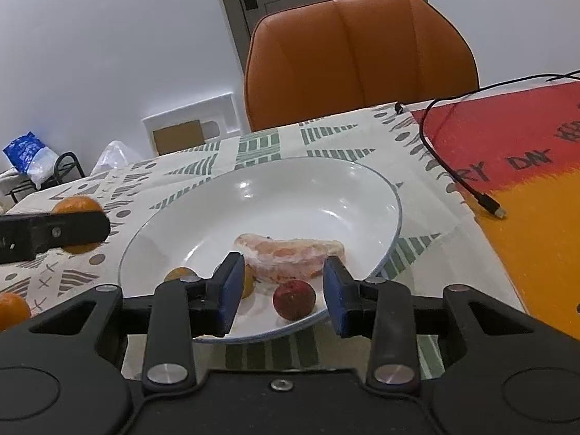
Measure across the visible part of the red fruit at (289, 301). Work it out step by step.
Physical size ~ 2.5 cm
Edge pixels: (274, 307), (315, 292)
Apparent size = sqrt((315 - 274)**2 + (307 - 292)**2) = 44 px
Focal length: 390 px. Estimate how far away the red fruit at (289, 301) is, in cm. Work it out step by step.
Depth = focal length * physical size / apparent size = 390 * 2.5 / 44 = 22.2 cm
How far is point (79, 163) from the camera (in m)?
1.892
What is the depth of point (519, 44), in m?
0.928
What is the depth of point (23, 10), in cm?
153.4
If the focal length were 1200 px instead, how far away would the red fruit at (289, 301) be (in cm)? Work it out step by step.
Depth = focal length * physical size / apparent size = 1200 * 2.5 / 44 = 68.2 cm
